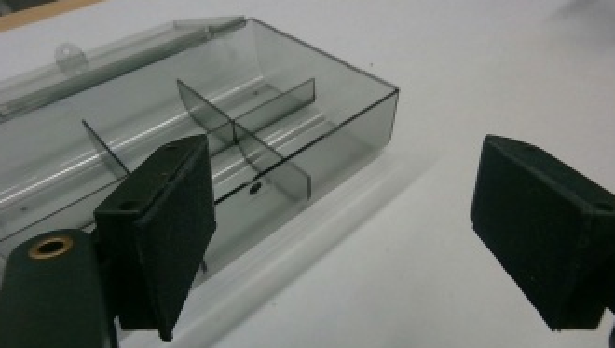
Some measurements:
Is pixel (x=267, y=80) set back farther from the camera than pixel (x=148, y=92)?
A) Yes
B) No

A

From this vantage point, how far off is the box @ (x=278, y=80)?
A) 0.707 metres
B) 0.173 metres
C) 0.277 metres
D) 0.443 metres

C

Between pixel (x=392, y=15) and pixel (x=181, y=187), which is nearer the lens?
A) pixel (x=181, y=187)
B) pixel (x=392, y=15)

A

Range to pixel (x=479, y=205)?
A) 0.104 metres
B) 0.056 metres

A

